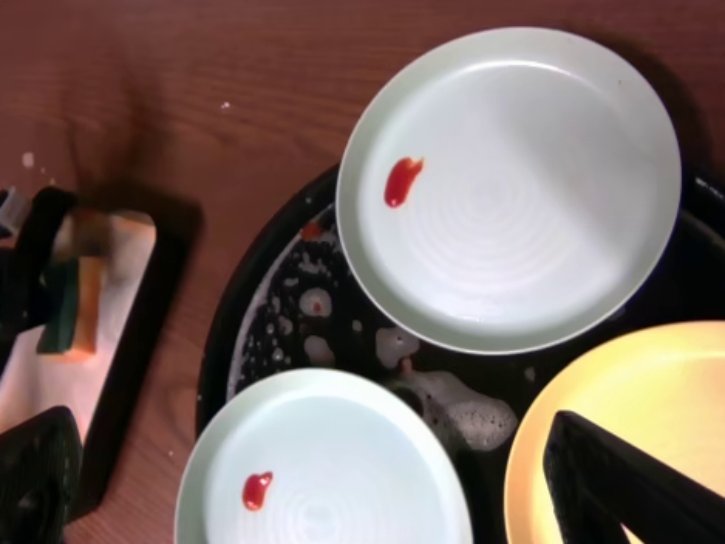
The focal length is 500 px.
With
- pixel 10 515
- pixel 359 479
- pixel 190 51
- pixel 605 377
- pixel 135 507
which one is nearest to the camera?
pixel 10 515

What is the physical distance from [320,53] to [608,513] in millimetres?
398

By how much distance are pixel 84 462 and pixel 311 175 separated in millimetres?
283

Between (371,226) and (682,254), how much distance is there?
0.172m

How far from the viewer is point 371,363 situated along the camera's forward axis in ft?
1.087

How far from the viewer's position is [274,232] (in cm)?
36.6

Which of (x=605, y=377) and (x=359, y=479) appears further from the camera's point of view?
(x=359, y=479)

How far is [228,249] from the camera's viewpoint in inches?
15.84

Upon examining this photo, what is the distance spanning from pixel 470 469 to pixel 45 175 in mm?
520

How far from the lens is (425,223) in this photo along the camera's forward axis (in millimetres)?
327

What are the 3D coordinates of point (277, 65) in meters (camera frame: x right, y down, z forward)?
(-0.074, -0.178, 0.425)

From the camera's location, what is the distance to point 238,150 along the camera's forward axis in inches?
16.57

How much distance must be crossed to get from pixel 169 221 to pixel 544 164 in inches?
12.13

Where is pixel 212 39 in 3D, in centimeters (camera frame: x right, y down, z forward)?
(-14.3, -22.2, 46.3)

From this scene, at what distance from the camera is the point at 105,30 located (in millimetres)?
535

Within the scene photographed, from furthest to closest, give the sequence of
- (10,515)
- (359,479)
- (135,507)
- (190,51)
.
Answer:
(190,51)
(135,507)
(359,479)
(10,515)

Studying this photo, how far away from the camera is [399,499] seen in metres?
0.299

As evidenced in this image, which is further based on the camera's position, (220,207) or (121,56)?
(121,56)

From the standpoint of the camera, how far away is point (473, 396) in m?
0.303

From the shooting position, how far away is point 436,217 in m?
0.325

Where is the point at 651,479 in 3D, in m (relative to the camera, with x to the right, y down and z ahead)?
(0.040, 0.029, 0.074)

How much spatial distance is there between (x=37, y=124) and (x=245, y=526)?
0.509m

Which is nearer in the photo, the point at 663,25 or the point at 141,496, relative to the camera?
the point at 663,25
